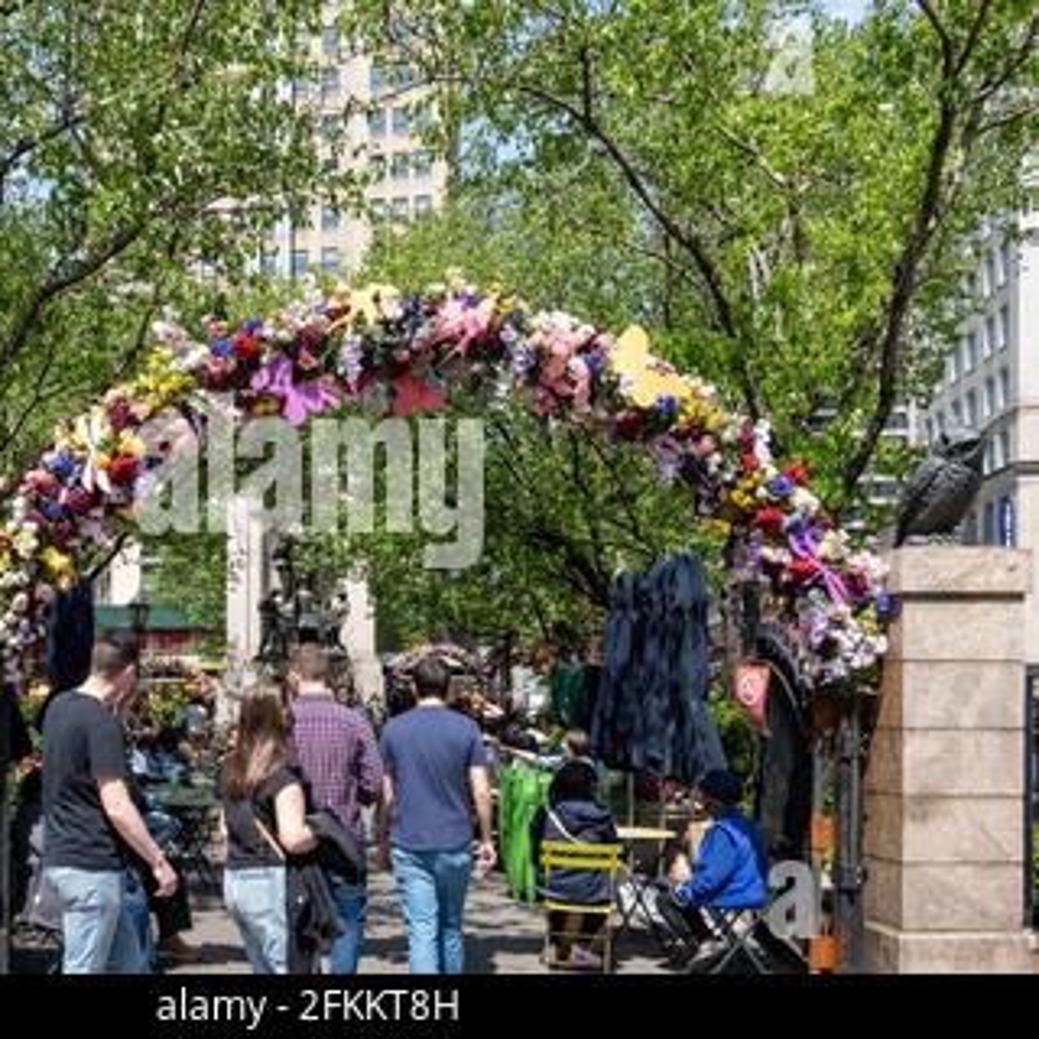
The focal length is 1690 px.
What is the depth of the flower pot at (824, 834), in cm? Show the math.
Edges: (823, 812), (823, 856)
True size ≈ 30.1 cm
Size in the image = 856 − 812 = 44 px
Depth = focal length × true size / size in the image = 1690 × 30.1 / 44 = 1156.1 cm
